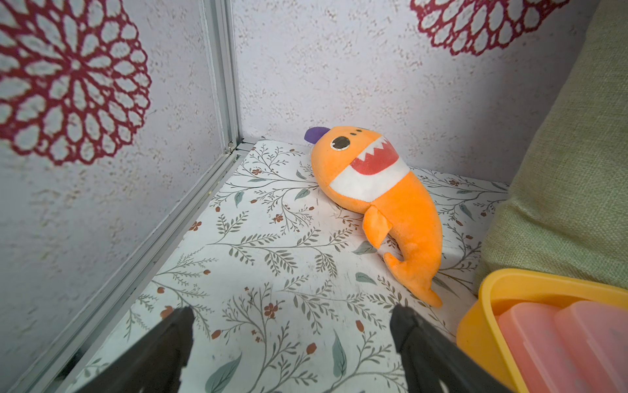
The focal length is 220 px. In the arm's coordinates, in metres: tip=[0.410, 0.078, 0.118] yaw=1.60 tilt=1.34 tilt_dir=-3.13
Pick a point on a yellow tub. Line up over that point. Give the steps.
Yellow tub: pixel (509, 287)
Going straight down, the gripper lands at: (291, 386)
Offset right in the picture ≈ 0.176 m
Offset up in the picture ≈ 0.051 m
Picture right, in the arm's axes = (cos(yaw), sin(yaw)) = (cos(1.60), sin(1.60)) = (-0.029, 1.000)
Picture up, in the arm's axes = (-sin(yaw), cos(yaw)) = (-1.000, -0.029)
Move = offset right × picture right + offset up × picture up = 0.176 × (-0.029, 1.000) + 0.051 × (-1.000, -0.029) = (-0.056, 0.175) m
Target = tip + move = (0.410, 0.078) + (-0.056, 0.175) = (0.354, 0.253) m
Length of the move = √((-0.056)² + 0.175²) = 0.184 m
Already lined up (within 0.02 m)? 0.184 ≥ 0.02, so no
